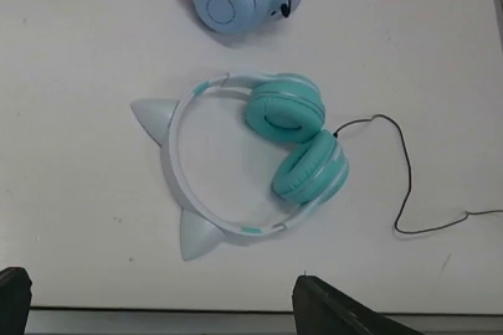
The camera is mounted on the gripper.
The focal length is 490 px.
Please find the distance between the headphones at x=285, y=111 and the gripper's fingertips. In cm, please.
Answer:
40.5
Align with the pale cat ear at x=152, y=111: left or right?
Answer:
left
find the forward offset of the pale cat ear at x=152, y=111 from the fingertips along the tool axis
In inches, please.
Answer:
13.1
